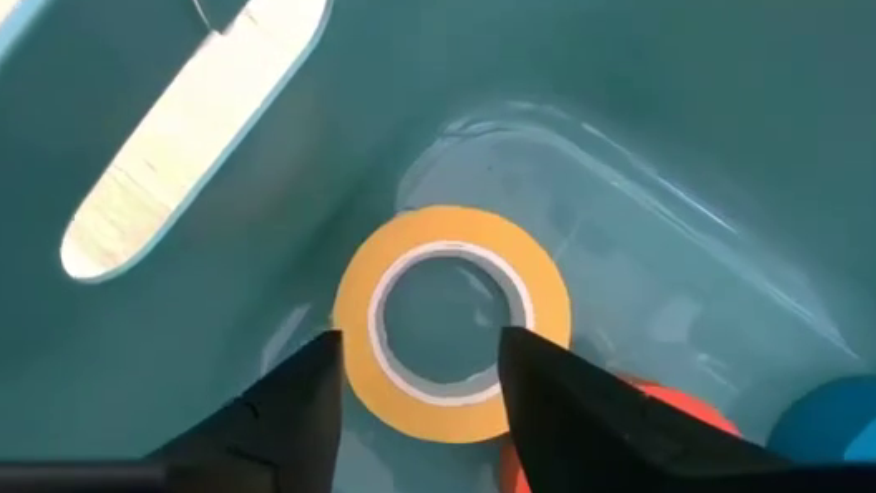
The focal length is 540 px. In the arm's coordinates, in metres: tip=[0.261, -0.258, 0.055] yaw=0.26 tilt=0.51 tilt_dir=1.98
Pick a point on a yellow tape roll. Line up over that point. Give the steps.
Yellow tape roll: pixel (453, 321)
Going straight down, the gripper lands at: (418, 344)
Gap right in the picture: about 0.011 m
Gap up in the picture: about 0.006 m
Picture right, in the arm's axes = (cos(yaw), sin(yaw)) = (cos(0.26), sin(0.26)) = (0.966, 0.257)
Picture up, in the arm's axes = (-sin(yaw), cos(yaw)) = (-0.257, 0.966)
Move = gap right * picture right + gap up * picture up = 0.011 * (0.966, 0.257) + 0.006 * (-0.257, 0.966) = (0.009, 0.009) m
Goal = tip + move = (0.261, -0.258) + (0.009, 0.009) = (0.270, -0.249) m
Length of the move = sqrt(0.009^2 + 0.009^2) = 0.013 m
Lined up before the move (within 0.02 m)? 0.013 < 0.02, so yes
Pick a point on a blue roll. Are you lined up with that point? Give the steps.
Blue roll: pixel (848, 429)
Going straight down, the gripper lands at: (418, 344)
Gap right in the picture: about 0.112 m
Gap up in the picture: about -0.022 m
Picture right, in the arm's axes = (cos(yaw), sin(yaw)) = (cos(0.26), sin(0.26)) = (0.966, 0.257)
Picture up, in the arm's axes = (-sin(yaw), cos(yaw)) = (-0.257, 0.966)
Move = gap right * picture right + gap up * picture up = 0.112 * (0.966, 0.257) + (-0.022) * (-0.257, 0.966) = (0.114, 0.008) m
Goal = tip + move = (0.261, -0.258) + (0.114, 0.008) = (0.375, -0.250) m
Length of the move = sqrt(0.114^2 + 0.008^2) = 0.114 m
Lined up (within 0.02 m)? 0.114 >= 0.02, so no
